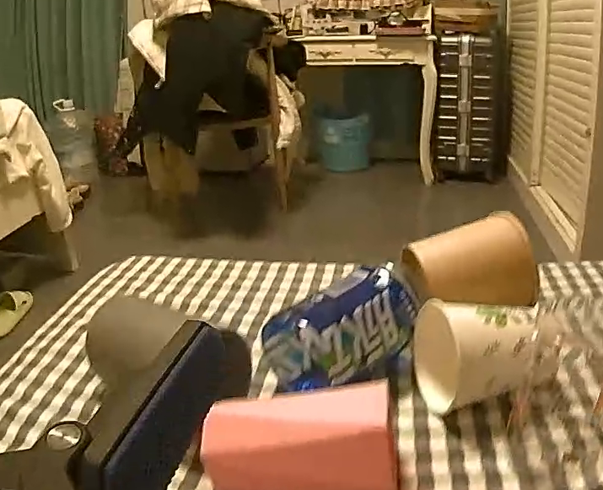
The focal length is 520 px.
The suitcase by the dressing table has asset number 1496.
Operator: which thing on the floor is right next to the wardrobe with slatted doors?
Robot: a ribbed suitcase
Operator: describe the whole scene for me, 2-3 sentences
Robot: A table with a black and white checked cloth holds a blue drinks can and several cups, including a brown one and a pink one, with a dark gripper at the lower left. Behind it is a room with a chair draped in clothes, a white dressing table, a blue bin and a suitcase. There are green curtains on the left and slatted white doors on the right.
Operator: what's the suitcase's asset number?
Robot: 1496
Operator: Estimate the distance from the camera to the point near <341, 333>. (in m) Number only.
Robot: 0.321
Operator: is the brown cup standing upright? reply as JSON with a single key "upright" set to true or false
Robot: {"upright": false}
